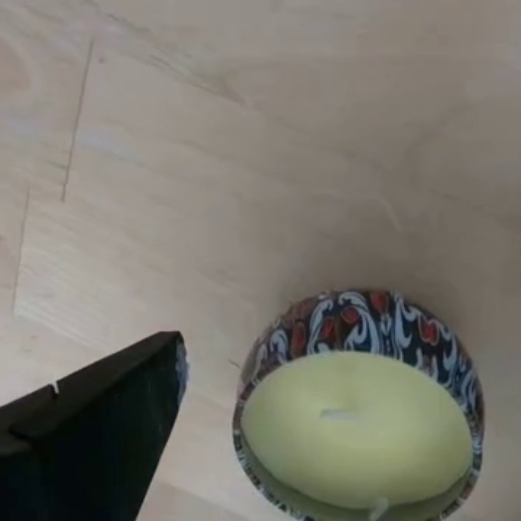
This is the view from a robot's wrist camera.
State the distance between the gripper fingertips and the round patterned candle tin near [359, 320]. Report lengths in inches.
0.2 in
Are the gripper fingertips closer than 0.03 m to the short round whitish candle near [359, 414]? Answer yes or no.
Yes
